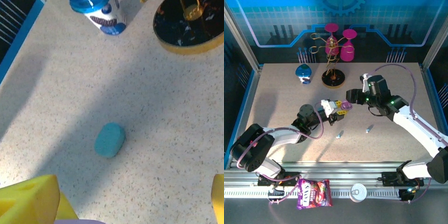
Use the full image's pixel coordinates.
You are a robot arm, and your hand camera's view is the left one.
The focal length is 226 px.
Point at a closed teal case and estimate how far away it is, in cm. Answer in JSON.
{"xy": [109, 139], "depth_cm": 36.9}
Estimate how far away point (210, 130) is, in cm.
33.0
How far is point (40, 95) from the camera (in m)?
0.53
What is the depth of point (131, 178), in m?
0.35
